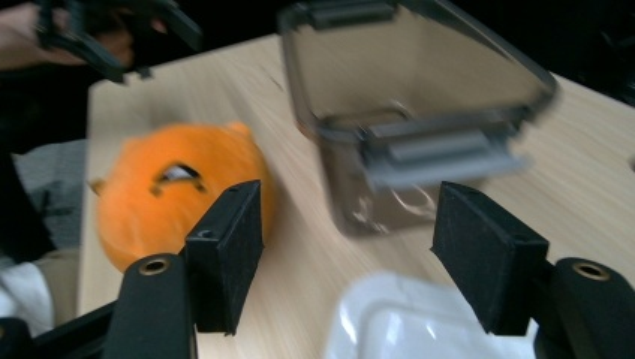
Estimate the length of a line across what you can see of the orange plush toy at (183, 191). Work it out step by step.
Real span ~ 12.0 cm
Edges: (98, 207), (270, 175)
Span in the image = sqrt((270 - 98)**2 + (207 - 175)**2) = 175 px
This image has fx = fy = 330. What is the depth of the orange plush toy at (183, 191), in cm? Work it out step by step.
Distance from the camera = focal length * real span / span in the image = 330 * 12.0 / 175 = 22.6 cm
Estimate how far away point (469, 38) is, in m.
0.272
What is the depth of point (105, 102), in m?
0.492
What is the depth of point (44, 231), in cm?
52.8
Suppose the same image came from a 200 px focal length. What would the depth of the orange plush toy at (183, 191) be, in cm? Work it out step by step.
Distance from the camera = focal length * real span / span in the image = 200 * 12.0 / 175 = 13.7 cm
